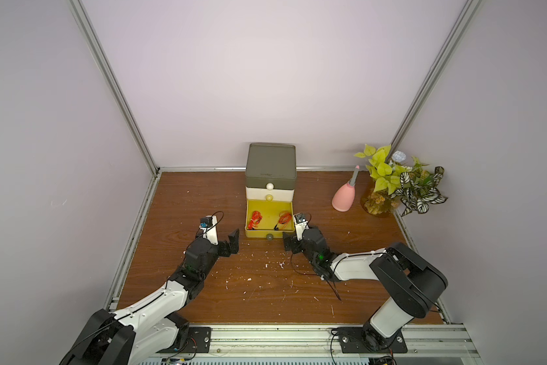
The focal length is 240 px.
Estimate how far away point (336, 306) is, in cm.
81.6
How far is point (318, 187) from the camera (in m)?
1.190
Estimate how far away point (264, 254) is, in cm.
93.8
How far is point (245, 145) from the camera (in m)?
1.036
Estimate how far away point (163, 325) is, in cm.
61.9
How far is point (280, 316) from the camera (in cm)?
79.5
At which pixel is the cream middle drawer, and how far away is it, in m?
(251, 193), 0.990 m
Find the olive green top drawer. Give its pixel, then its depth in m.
(270, 181), 0.936 m
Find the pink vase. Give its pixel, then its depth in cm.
(343, 199), 102.4 cm
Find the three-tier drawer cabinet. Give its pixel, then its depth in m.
(271, 168), 0.946 m
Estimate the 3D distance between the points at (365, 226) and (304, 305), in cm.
44.5
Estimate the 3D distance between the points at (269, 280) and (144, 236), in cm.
55.5
